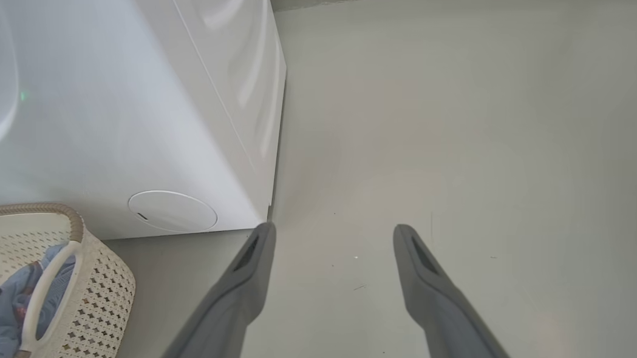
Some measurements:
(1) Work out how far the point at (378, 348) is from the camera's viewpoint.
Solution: Approximately 329 mm.
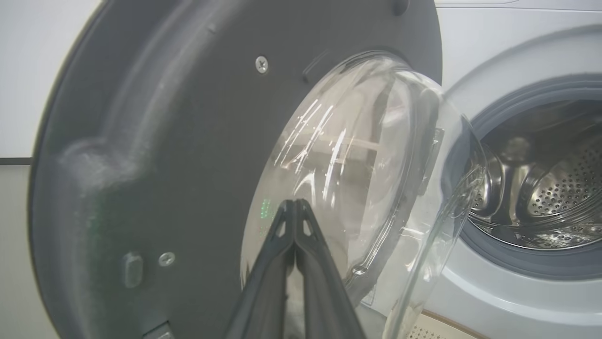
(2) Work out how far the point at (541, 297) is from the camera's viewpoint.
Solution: Approximately 382 mm.
